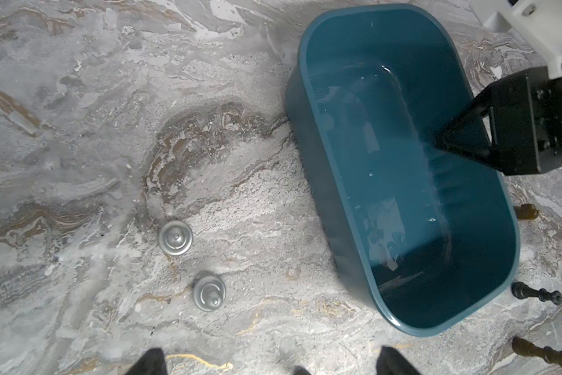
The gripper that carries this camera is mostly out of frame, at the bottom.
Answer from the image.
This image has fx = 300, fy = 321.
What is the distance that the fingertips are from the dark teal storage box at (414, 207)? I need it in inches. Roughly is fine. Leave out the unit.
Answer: 10
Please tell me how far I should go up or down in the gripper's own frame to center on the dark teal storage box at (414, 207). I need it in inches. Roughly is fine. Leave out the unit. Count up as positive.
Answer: -2
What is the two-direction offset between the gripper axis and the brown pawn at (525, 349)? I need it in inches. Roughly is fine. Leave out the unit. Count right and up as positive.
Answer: (10, -7)
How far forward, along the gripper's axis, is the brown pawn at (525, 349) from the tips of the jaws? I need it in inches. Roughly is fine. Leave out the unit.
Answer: 6
